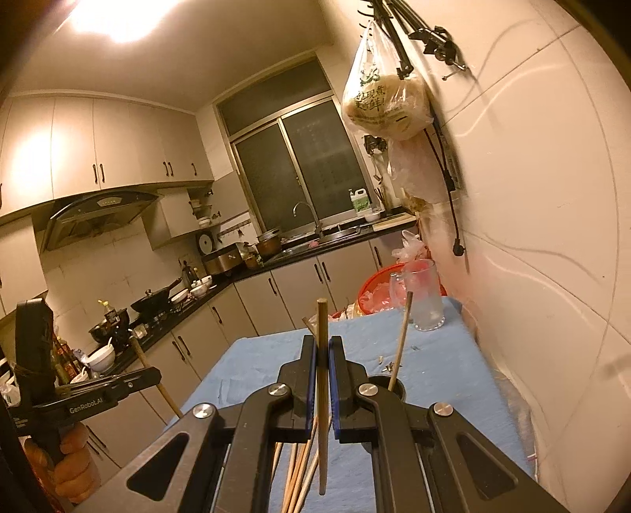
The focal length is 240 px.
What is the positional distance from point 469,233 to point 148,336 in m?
1.455

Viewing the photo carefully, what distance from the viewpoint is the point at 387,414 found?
0.067m

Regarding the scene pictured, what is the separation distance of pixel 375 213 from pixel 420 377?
1.574m

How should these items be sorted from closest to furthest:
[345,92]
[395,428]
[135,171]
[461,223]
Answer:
[395,428] < [345,92] < [461,223] < [135,171]

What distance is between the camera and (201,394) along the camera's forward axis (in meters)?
0.540

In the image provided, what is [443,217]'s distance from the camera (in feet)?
2.588

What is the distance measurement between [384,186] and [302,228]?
0.845m

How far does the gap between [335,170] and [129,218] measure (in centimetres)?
175.4

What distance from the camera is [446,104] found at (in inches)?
14.86

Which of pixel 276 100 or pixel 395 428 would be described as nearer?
pixel 395 428

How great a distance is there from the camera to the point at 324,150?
6.426 ft

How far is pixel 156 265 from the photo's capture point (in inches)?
65.81

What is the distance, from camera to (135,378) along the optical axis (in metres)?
0.167

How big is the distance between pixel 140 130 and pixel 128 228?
788mm

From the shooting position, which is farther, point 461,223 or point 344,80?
point 344,80

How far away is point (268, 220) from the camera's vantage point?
226.2 centimetres

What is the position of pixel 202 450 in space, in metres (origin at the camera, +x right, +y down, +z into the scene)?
(-0.033, 0.049, 0.050)

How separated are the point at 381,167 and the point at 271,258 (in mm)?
1174

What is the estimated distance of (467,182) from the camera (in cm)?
46.5

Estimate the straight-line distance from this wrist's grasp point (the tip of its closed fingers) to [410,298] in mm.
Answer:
194

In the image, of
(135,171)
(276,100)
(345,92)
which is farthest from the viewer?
(276,100)

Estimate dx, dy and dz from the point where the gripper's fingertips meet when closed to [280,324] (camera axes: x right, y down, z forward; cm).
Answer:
(-30.8, 32.2, 175.3)

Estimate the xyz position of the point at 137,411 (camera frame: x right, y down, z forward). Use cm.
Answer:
(-85.9, 62.5, 77.1)

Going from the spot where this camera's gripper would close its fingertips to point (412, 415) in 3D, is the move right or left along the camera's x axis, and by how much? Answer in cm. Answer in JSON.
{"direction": "right", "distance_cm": 3.0}

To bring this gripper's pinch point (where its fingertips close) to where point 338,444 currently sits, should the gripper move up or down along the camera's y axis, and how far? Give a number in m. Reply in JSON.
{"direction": "down", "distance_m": 0.221}

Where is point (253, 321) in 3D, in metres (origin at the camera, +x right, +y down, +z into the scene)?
(-0.537, 0.343, 1.920)

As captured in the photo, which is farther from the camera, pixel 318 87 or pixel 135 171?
pixel 318 87
